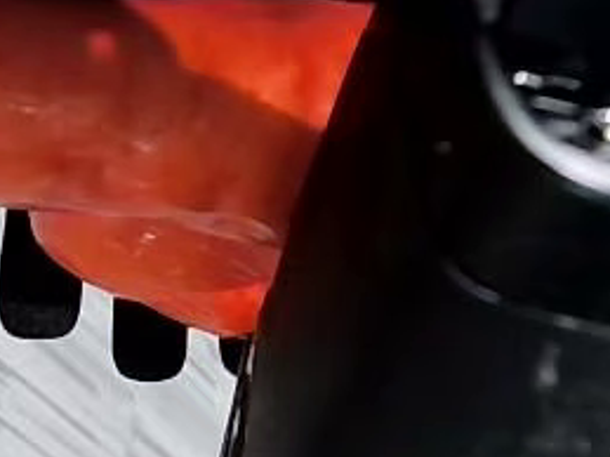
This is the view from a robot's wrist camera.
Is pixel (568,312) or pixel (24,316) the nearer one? Pixel (568,312).
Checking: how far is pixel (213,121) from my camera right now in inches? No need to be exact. 3in.
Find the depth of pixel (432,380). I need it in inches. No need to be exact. 3in.
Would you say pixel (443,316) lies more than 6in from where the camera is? No.
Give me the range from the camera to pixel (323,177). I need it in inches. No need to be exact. 3in.
